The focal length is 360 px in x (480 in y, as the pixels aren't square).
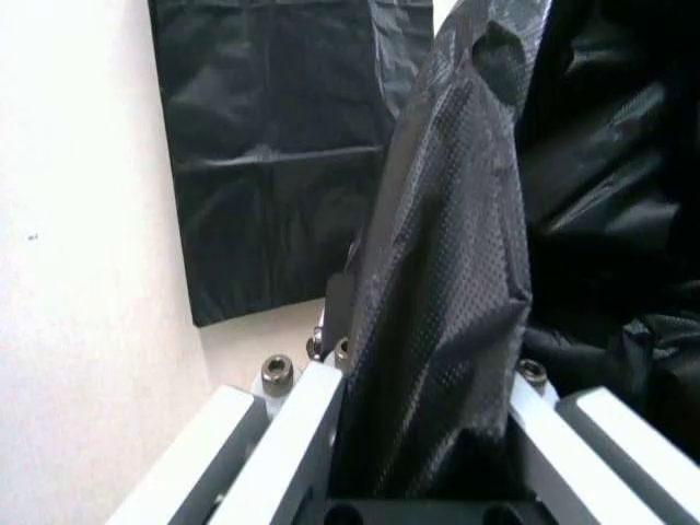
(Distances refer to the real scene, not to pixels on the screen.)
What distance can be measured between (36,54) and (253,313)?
26.2 cm

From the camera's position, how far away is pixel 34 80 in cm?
31.5

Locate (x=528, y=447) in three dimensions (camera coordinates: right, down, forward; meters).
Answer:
(0.035, 0.026, 0.068)

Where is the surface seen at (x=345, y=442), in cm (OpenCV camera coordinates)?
(-0.1, 3.1, 8.4)

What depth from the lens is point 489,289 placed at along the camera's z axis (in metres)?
0.072

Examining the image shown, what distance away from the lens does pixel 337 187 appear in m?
0.394

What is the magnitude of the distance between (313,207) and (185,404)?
217 millimetres

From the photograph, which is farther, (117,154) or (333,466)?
(117,154)

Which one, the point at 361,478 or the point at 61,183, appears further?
the point at 61,183

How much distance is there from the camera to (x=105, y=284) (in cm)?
35.2

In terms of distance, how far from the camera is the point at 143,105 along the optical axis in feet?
1.131

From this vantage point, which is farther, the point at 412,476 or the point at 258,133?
the point at 258,133

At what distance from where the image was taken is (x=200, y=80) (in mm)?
340

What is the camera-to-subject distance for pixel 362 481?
85mm

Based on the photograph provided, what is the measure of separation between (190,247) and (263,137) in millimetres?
111

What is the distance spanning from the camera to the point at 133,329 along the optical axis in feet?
1.198

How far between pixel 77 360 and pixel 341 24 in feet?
1.233

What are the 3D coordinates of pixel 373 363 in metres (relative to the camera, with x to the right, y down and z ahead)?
(0.006, 0.017, 0.082)

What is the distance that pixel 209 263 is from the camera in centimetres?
36.2

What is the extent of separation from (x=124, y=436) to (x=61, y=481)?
0.063 metres
